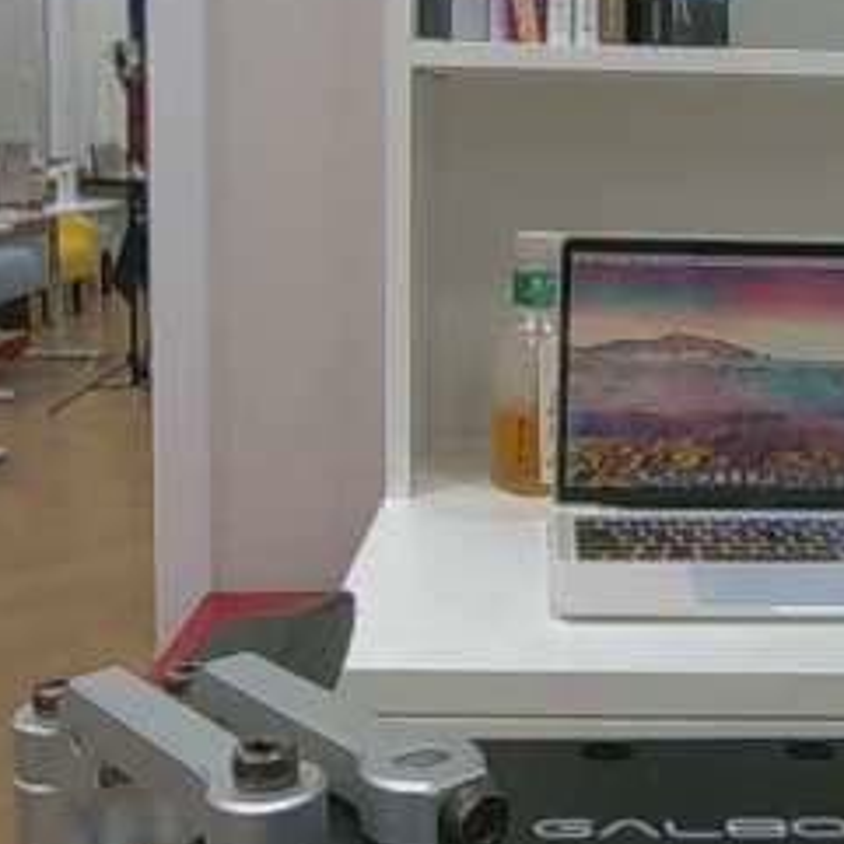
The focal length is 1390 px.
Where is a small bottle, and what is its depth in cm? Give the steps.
Location: (527, 320)
Edges: (520, 491), (529, 232)
Span in the image = sqrt((529 - 520)^2 + (491 - 232)^2) = 259 px
Physical span ≈ 20.2 cm
Distance from the camera = focal length * physical span / span in the image = 1390 * 20.2 / 259 = 108.4 cm
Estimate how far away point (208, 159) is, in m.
1.244
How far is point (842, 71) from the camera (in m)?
0.969
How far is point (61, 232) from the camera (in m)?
5.710
